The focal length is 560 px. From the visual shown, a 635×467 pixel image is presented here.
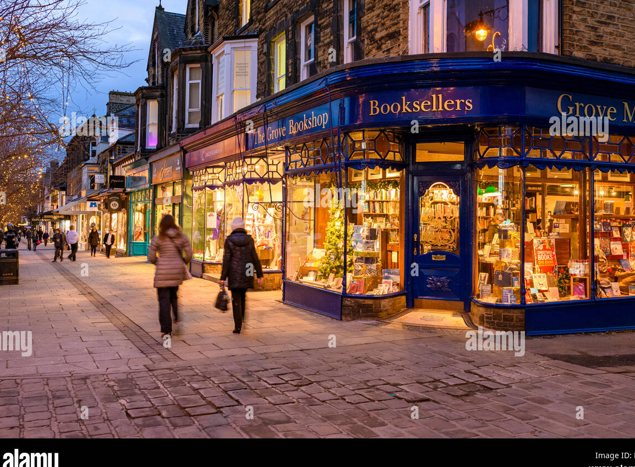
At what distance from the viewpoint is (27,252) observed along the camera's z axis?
40.6m

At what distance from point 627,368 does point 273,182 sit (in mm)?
10043

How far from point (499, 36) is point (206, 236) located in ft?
39.6

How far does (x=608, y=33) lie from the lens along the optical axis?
10231 mm

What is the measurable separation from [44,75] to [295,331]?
223 inches

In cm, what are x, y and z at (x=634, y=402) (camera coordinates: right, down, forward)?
(321, 171, 560)

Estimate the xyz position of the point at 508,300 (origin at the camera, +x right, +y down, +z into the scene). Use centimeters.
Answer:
(322, 112, 936)

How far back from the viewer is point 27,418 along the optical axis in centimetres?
508

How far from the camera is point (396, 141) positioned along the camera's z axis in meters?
10.6

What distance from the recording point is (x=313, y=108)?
11.4 metres

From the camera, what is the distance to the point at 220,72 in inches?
733

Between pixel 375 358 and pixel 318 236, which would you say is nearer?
pixel 375 358

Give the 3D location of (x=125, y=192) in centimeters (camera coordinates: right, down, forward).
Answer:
(-1104, -234, 3238)

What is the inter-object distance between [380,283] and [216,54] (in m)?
11.7

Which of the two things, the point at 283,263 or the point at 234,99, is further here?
the point at 234,99

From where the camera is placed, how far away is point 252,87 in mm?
17131

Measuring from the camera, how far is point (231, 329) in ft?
31.8

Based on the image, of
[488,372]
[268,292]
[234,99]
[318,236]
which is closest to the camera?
[488,372]

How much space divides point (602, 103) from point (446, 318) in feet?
15.5

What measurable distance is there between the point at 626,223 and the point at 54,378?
33.2 feet

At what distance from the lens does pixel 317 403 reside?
5.60 meters
